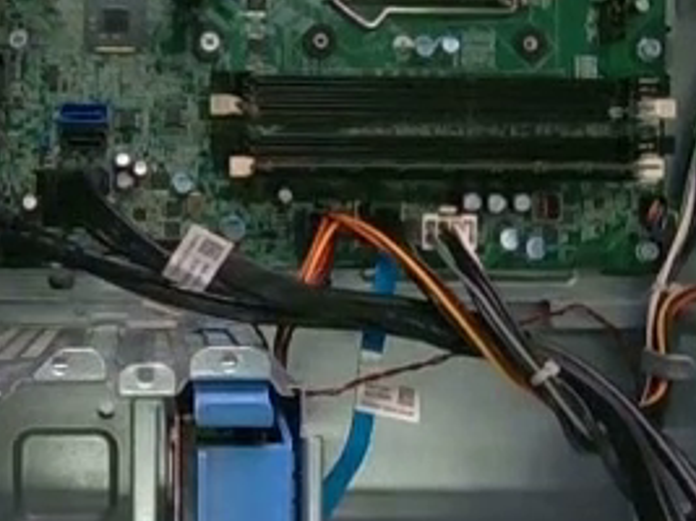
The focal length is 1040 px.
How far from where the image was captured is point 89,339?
0.291 metres

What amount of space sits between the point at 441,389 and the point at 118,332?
139 mm

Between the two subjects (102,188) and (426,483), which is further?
(426,483)

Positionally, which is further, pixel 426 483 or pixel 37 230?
pixel 426 483

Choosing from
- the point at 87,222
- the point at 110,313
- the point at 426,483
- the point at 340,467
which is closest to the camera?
the point at 87,222

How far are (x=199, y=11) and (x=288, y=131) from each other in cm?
5.3

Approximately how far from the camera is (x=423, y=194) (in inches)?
14.50

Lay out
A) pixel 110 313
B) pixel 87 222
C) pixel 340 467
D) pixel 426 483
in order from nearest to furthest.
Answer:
pixel 87 222 → pixel 340 467 → pixel 110 313 → pixel 426 483

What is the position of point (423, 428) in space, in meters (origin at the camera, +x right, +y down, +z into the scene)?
(0.027, 0.063, 0.397)

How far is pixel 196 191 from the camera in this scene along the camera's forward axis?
1.169ft

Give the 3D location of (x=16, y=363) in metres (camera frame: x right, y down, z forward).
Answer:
(-0.078, 0.024, 0.236)

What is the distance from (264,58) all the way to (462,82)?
7.0 centimetres

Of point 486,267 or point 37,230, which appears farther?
point 486,267

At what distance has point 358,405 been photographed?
327 millimetres

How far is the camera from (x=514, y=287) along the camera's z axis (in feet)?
1.279

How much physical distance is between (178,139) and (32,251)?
7.3 cm

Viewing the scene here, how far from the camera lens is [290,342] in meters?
0.328

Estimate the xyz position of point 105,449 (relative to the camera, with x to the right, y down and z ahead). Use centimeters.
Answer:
(-8.9, 6.9, 37.1)

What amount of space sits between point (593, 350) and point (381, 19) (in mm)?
144

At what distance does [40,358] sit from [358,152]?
155mm

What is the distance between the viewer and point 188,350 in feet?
0.811

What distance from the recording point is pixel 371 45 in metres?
0.370

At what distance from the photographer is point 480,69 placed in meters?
0.377
